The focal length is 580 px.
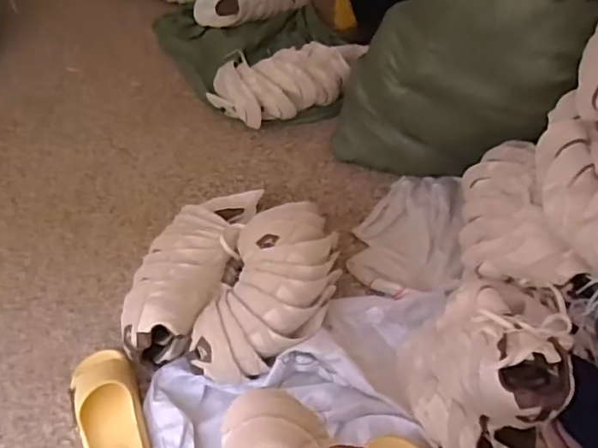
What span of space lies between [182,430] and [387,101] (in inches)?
29.15

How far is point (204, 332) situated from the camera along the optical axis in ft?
3.064

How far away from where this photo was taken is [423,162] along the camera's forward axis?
1311mm

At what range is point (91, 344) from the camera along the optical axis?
1034 millimetres

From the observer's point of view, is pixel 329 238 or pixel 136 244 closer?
pixel 329 238

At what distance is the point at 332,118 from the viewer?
1.520 meters

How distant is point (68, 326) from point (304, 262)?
0.455m

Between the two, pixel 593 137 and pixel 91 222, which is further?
pixel 91 222

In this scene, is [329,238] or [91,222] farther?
[91,222]

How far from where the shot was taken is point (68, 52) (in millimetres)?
1730

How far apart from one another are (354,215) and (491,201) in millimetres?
313

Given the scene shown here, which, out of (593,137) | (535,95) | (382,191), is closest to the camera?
(593,137)

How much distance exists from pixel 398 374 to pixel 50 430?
57.0 centimetres

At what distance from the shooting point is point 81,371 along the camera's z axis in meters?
0.938

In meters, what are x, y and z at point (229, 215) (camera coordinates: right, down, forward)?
(-0.140, -0.016, 1.169)

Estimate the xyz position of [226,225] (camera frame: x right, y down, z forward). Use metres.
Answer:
(-0.136, 0.002, 1.084)

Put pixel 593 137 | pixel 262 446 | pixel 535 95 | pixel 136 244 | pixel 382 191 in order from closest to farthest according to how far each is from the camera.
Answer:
pixel 262 446 < pixel 593 137 < pixel 535 95 < pixel 136 244 < pixel 382 191

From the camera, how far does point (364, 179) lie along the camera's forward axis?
54.26 inches

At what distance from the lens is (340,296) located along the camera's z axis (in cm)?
111.1

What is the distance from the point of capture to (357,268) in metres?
1.165

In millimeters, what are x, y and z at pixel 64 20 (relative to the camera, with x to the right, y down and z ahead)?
(-743, -644, 1811)

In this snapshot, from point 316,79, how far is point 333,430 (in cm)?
85.5

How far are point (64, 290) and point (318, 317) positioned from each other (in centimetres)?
51.5
